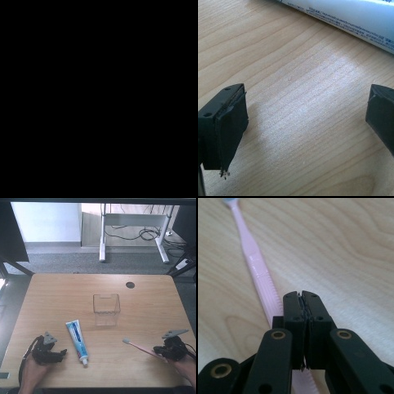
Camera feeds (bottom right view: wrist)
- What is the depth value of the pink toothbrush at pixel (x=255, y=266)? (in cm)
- around 13.1 cm
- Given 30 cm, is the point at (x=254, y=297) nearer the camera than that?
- yes
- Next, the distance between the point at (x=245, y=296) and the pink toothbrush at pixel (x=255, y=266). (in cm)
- around 2.4 cm
